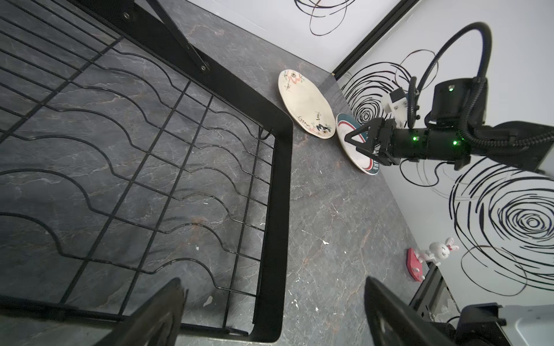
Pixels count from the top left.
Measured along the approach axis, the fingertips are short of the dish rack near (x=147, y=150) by 6.2in.
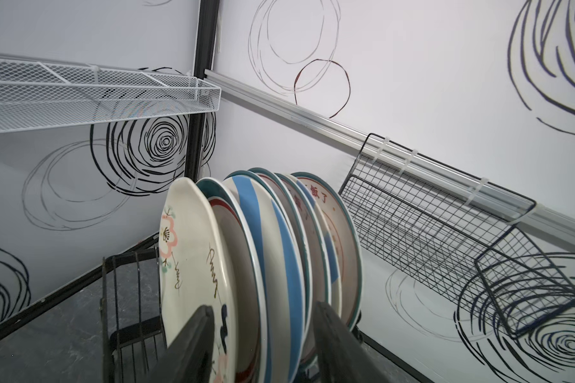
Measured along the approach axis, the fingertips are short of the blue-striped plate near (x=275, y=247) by 2.4in.
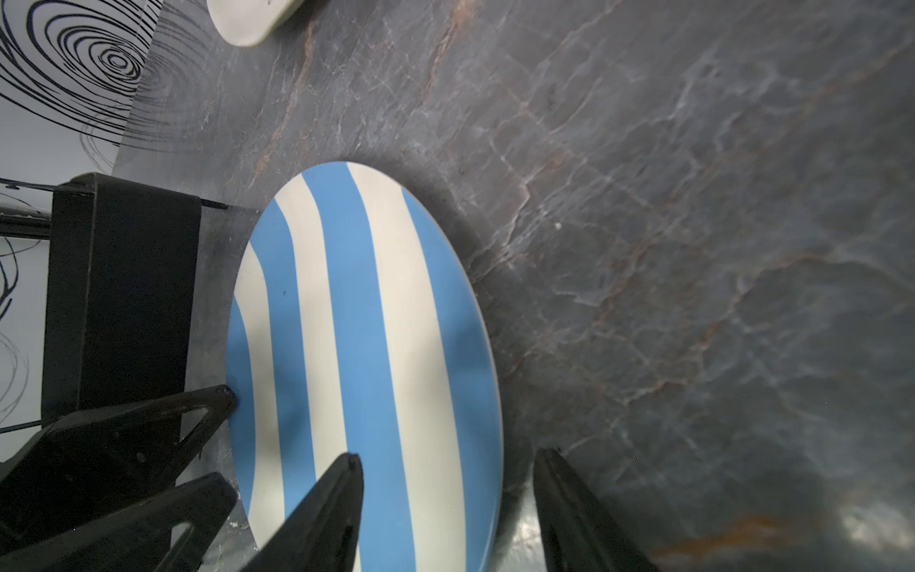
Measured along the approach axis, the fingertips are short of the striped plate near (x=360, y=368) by 1.8in.
